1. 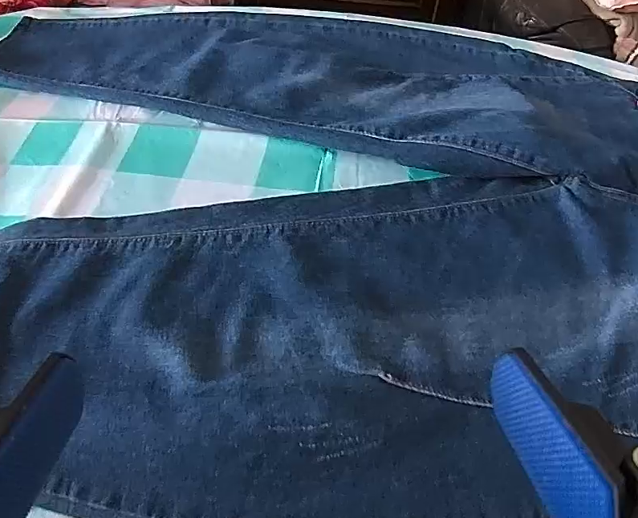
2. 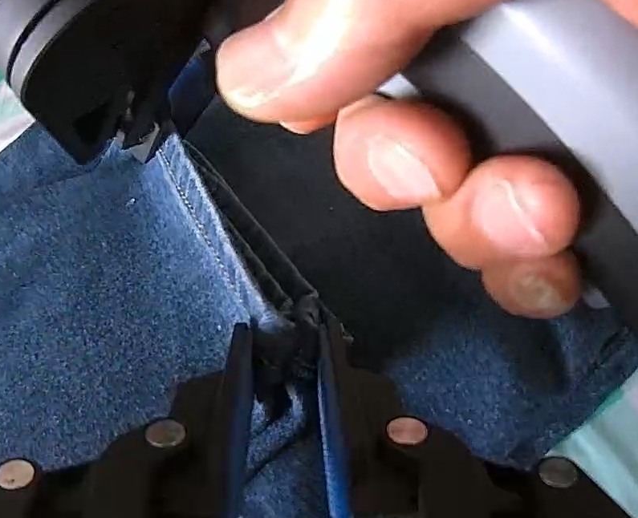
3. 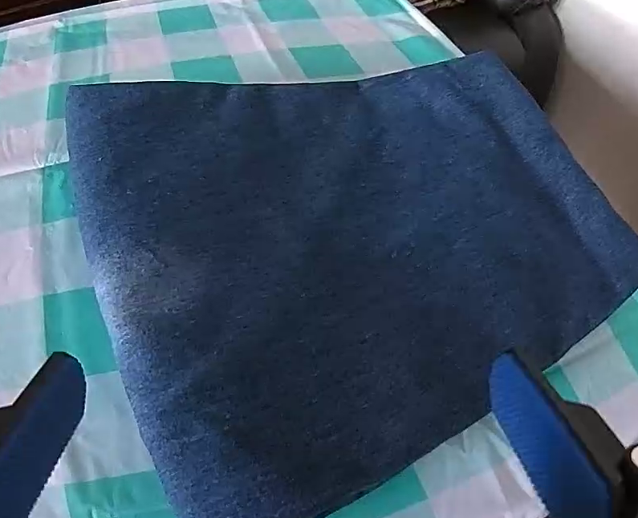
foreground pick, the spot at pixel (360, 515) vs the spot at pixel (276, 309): spot at pixel (360, 515)
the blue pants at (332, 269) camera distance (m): 0.25
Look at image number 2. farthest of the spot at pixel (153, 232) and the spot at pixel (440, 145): spot at pixel (153, 232)
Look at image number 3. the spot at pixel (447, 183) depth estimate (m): 0.29
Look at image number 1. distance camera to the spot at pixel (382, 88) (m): 0.44
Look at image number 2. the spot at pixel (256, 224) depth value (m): 0.16
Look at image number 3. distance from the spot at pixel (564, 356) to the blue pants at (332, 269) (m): 0.14
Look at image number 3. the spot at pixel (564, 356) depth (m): 0.25
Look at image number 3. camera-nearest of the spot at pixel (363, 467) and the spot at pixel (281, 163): spot at pixel (363, 467)
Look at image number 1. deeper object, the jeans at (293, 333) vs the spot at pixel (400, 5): spot at pixel (400, 5)
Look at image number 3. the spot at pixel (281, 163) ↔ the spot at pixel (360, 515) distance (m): 0.20
